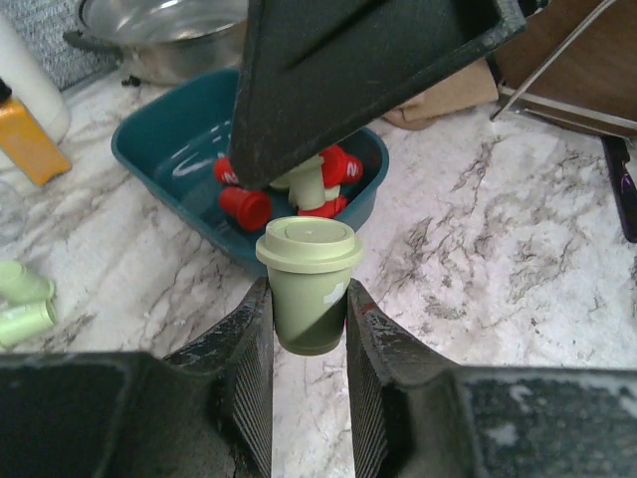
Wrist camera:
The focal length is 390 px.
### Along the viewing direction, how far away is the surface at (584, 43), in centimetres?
35.1

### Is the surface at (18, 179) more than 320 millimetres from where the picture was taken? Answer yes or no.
Yes

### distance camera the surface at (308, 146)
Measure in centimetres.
10.4

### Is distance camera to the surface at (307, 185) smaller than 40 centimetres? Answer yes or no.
Yes

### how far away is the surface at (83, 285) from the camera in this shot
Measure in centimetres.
34.5

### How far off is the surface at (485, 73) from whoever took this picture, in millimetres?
424

